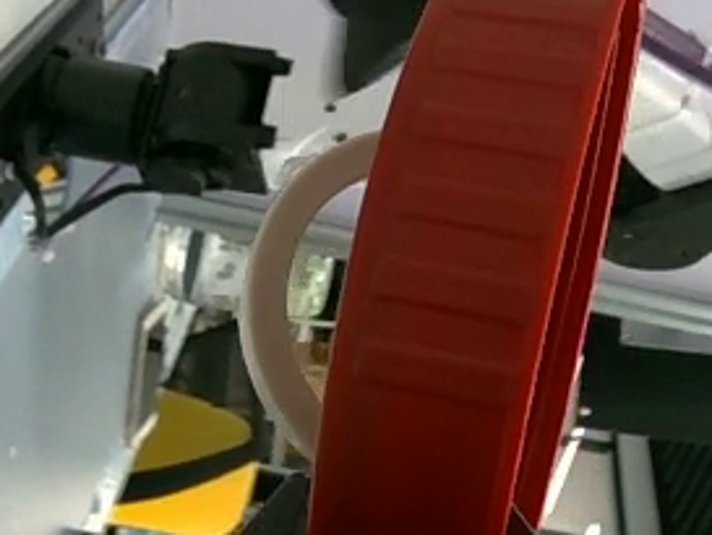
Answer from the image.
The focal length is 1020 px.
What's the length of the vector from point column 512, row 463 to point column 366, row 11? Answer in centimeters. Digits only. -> 19.1
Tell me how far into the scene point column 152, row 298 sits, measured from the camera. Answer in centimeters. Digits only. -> 107.9
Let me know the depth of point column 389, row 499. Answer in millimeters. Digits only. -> 100
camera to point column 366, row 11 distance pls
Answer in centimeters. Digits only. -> 26.8
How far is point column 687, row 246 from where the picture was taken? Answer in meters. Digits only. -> 0.560
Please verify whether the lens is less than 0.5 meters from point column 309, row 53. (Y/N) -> N.
